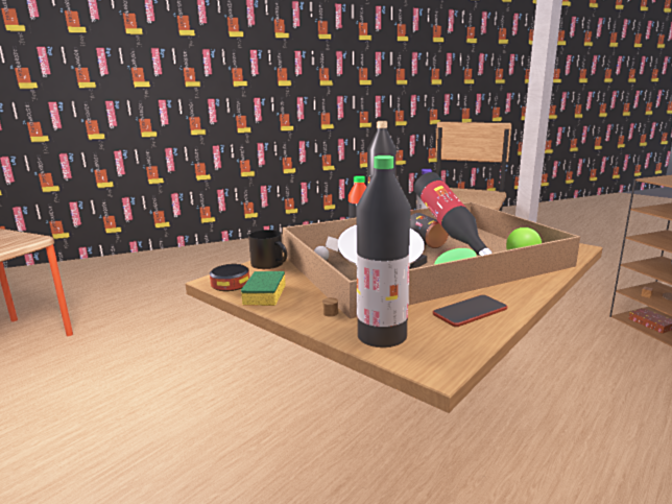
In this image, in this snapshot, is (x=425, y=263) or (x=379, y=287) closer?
(x=379, y=287)

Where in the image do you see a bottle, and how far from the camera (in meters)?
(383,259), 0.752 meters

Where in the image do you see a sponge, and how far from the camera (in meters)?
(263, 288), 0.971 meters

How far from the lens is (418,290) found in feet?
3.13

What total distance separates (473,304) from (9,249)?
186.6 cm

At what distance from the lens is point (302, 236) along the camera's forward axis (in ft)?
4.11

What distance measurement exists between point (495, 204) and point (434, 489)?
1.60 meters

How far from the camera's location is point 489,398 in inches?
66.93

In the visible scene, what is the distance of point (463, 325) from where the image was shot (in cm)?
87.0

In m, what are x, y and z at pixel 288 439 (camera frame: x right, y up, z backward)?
(-0.149, -0.597, -1.539)

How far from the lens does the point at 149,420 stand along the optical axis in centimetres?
165.7

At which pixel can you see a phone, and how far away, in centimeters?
(470, 310), 90.8 centimeters

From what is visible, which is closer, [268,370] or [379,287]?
[379,287]

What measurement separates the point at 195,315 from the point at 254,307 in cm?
153.2

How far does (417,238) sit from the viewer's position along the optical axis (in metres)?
1.09

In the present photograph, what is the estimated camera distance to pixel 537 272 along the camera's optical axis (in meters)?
1.08

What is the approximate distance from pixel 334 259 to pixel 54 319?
5.997 ft

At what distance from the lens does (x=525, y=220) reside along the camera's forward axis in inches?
49.27

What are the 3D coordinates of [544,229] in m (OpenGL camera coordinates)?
(0.529, 0.058, -1.196)

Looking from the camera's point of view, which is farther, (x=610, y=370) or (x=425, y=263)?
(x=610, y=370)
